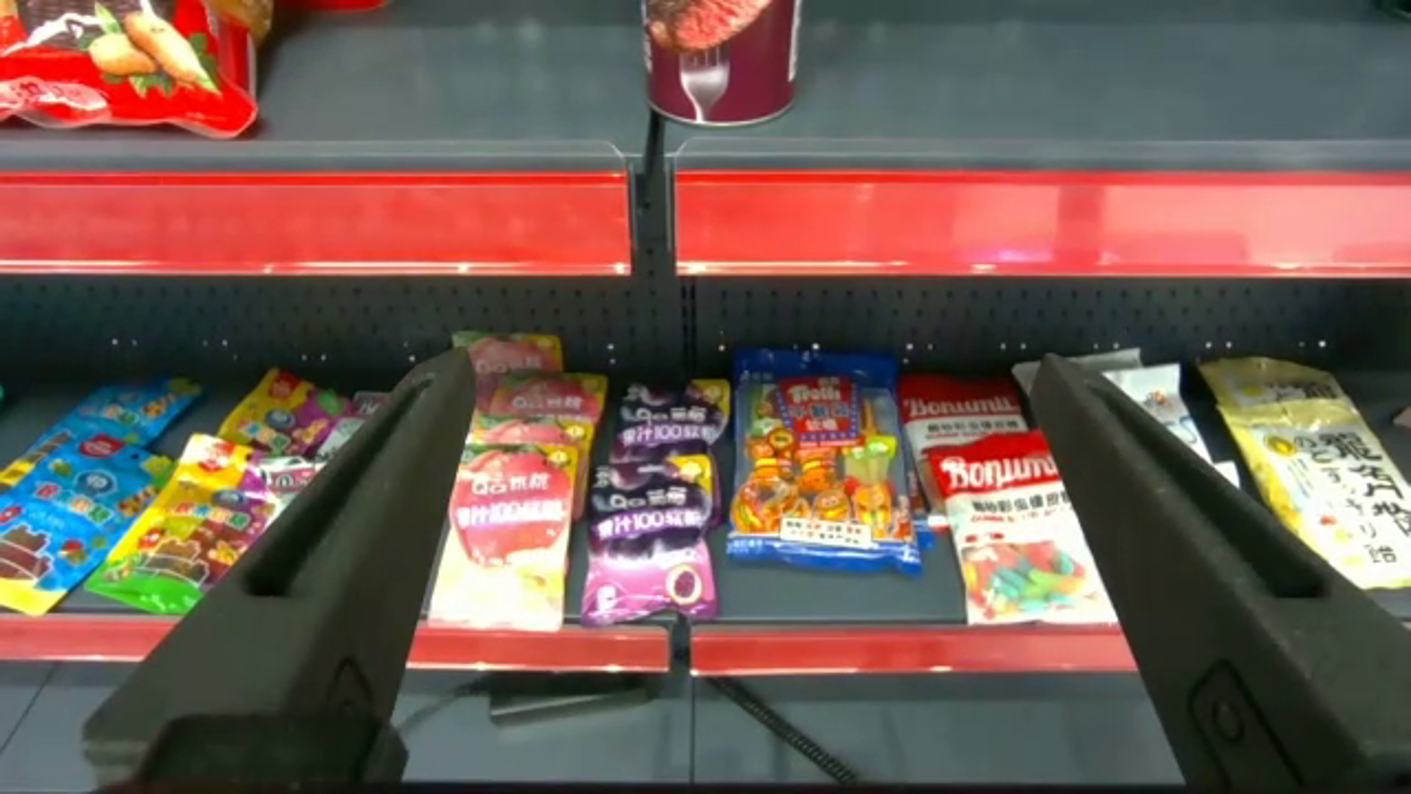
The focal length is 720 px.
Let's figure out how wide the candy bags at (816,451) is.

Roughly 0.154 m

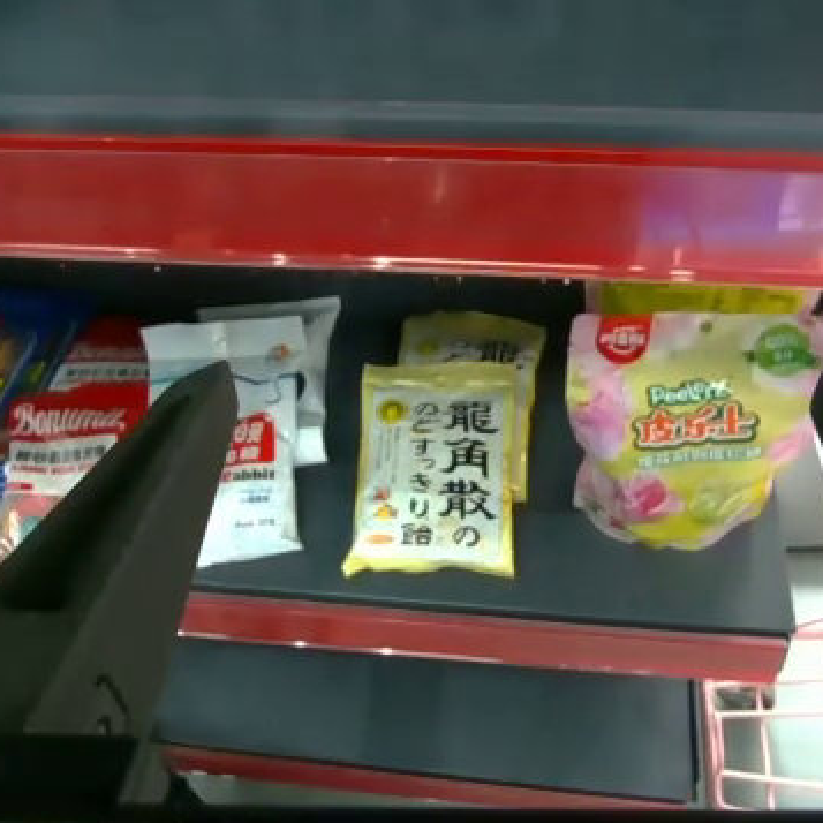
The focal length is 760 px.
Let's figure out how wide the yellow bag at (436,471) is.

Roughly 0.124 m

